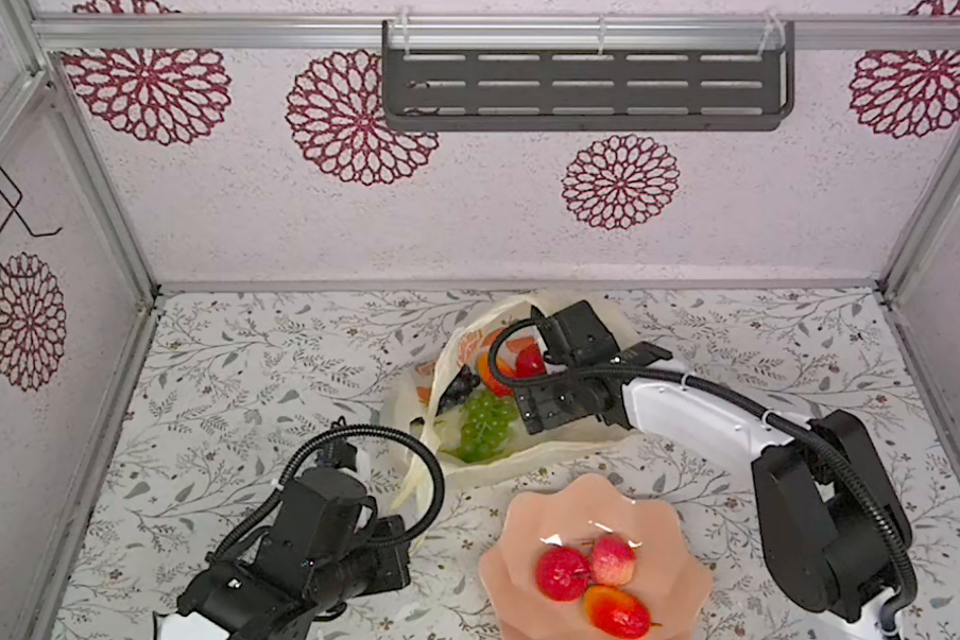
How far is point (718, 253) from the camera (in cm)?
125.4
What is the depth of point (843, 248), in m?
1.240
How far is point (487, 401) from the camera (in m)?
1.060
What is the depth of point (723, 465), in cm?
65.4
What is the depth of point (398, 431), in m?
0.636
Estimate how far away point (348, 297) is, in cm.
122.5
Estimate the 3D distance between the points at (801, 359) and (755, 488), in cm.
63.1
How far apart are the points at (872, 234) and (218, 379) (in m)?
1.004
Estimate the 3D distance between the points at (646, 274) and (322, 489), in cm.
79.6
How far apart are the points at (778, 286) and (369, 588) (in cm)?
84.5
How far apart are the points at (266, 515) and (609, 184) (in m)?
0.730
